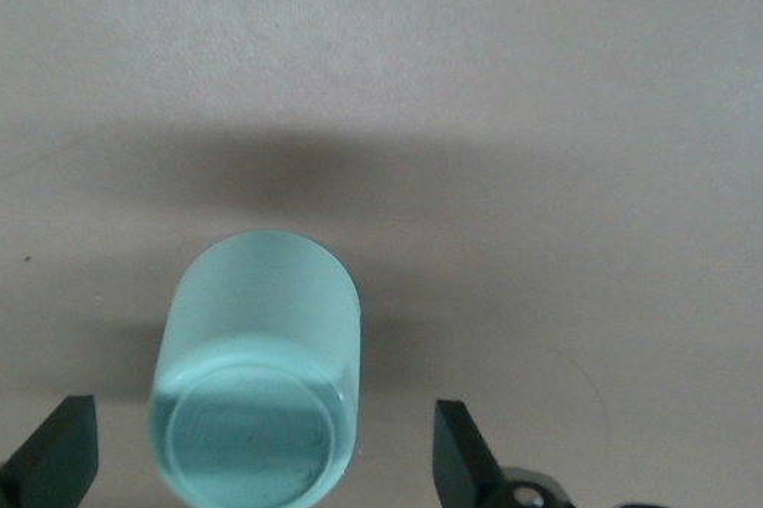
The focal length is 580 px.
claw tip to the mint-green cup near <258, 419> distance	0.014 meters.
